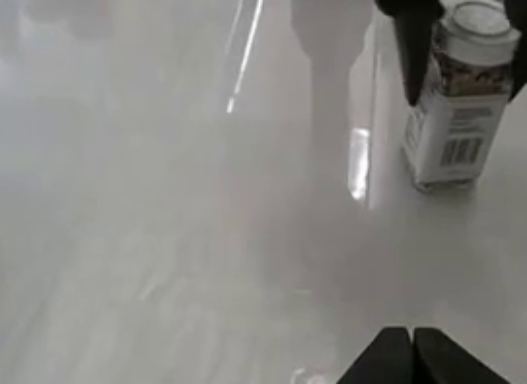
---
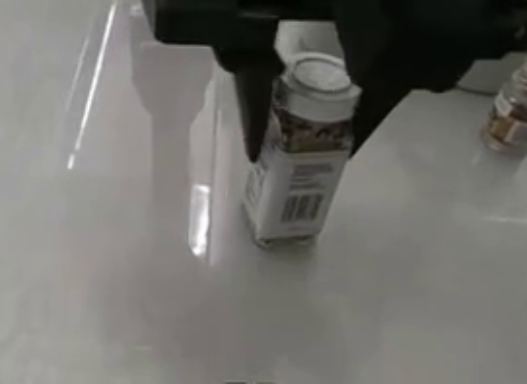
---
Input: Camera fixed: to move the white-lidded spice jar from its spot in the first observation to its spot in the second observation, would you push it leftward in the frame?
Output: yes
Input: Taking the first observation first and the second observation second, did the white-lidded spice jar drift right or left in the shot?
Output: left
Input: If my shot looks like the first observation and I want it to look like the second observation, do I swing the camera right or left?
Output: right
